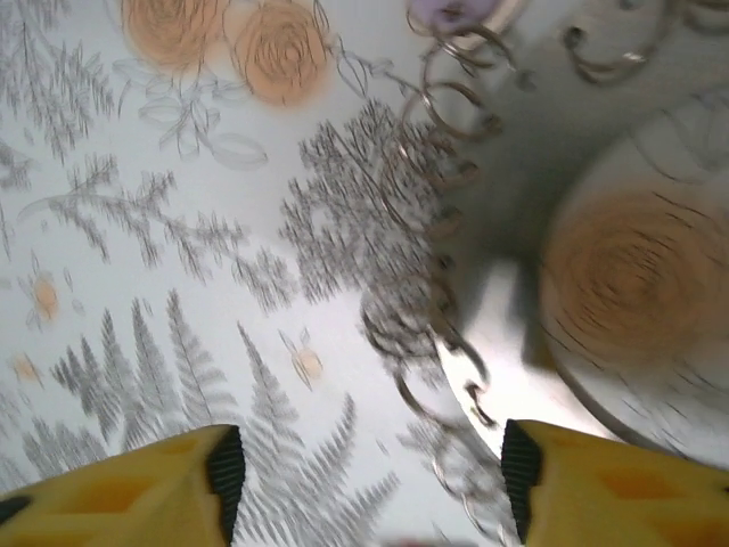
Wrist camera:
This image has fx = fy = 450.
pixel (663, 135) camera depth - 0.092 m
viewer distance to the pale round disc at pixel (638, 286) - 0.100 m
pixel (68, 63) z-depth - 0.150 m
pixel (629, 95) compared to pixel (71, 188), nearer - pixel (629, 95)
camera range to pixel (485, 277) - 0.112 m
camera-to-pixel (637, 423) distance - 0.106 m
